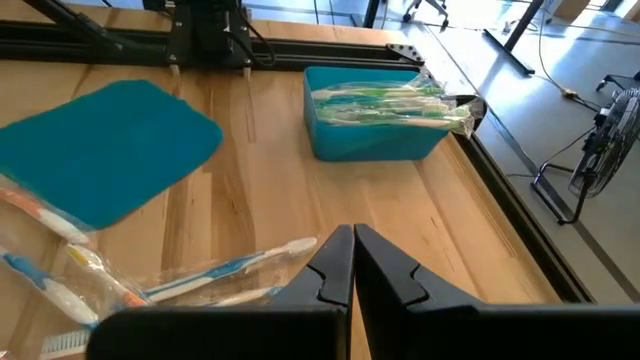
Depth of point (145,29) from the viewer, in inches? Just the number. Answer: 21.2
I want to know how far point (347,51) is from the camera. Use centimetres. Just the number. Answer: 60.4
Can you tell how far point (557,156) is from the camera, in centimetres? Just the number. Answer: 196.0
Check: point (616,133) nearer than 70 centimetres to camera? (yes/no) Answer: no
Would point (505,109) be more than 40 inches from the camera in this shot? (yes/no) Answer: yes
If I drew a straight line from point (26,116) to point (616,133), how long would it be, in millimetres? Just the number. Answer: 1984
